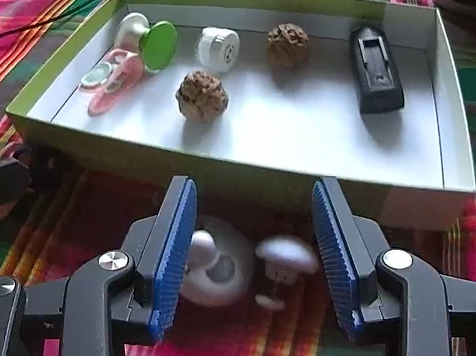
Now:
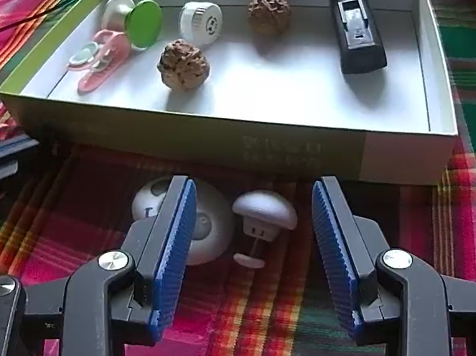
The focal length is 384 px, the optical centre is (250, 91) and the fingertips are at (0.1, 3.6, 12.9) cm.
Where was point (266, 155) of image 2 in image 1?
[287, 198]
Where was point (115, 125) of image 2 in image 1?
[130, 156]
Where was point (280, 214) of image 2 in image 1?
[301, 258]
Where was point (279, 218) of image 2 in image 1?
[300, 263]
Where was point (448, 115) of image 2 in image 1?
[465, 166]
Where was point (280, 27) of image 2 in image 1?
[298, 60]
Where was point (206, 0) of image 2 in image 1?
[225, 26]
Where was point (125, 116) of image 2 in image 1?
[141, 150]
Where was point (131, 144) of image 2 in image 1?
[145, 175]
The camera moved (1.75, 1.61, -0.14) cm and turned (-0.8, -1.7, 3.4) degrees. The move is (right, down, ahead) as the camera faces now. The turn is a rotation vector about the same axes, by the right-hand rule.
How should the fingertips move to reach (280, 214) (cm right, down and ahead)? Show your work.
In image 1: (301, 258)
Lens distortion: too large to triangulate
Estimated depth ≈ 13.7 cm
Right of the camera ≈ 1.1 cm
Down from the camera ≈ 4.6 cm
Offset = (right, down, depth) − fingertips = (1.1, 4.6, 13.7) − (0.1, 3.6, 12.9) = (1.0, 1.0, 0.8) cm
Between the fingers? maybe
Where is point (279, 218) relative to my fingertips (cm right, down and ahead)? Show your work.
In image 1: (300, 263)
Lens distortion: too large to triangulate
Estimated depth ≈ 13.6 cm
Right of the camera ≈ 1.1 cm
Down from the camera ≈ 4.7 cm
Offset = (right, down, depth) − fingertips = (1.1, 4.7, 13.6) − (0.1, 3.6, 12.9) = (1.0, 1.1, 0.7) cm
Between the fingers? maybe
